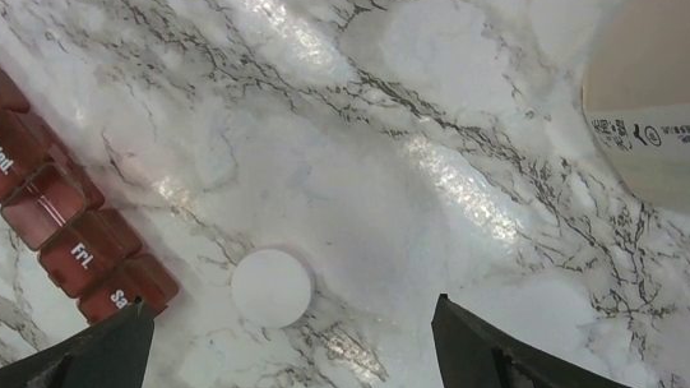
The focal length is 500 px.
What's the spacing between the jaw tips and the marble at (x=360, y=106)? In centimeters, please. The marble at (x=360, y=106) is 11.9 cm away.
